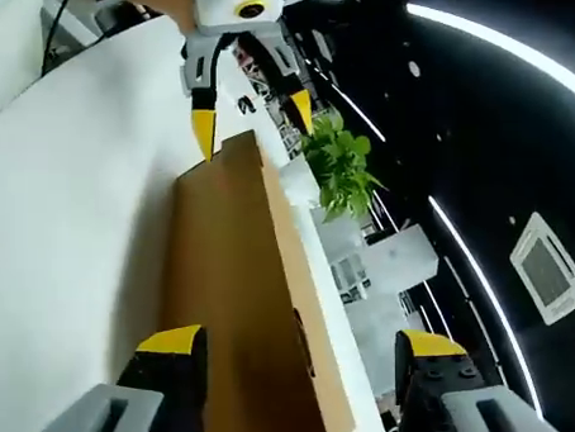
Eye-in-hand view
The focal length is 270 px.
Q: Find which of the point at <450, 185> and the point at <289, 428> lies farther from the camera.
A: point at <450, 185>
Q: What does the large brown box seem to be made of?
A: It seems to be made of cardboard.
Q: Would you say the point at <445, 143> sits under 2 meters away from the camera? Write 1 for yes and 0 for no.
A: 0
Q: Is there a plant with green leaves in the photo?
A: Yes, a leafy green plant is visible in the background.
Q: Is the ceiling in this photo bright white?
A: No, it's dark.
Q: Next, the distance between the point at <445, 143> and the spot seen at <246, 309>. Use m.
A: 3.796
Q: Which is further into the scene, the potted plant seen at <340, 177> or the spot seen at <246, 309>?
A: potted plant
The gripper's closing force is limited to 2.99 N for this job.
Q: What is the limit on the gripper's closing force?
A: 2.99 N
